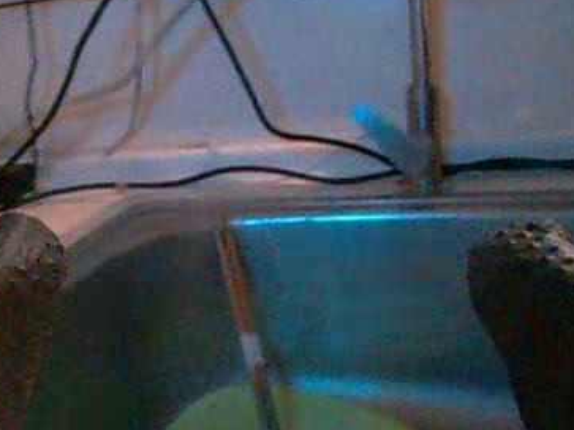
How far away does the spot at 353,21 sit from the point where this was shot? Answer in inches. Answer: 21.7 in
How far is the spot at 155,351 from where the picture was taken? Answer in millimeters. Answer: 531 mm
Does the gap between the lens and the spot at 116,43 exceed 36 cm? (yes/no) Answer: Yes
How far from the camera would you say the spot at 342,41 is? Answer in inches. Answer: 22.0 in
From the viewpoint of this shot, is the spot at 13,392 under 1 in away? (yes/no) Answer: No
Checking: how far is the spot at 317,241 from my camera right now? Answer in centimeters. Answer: 54.3 cm
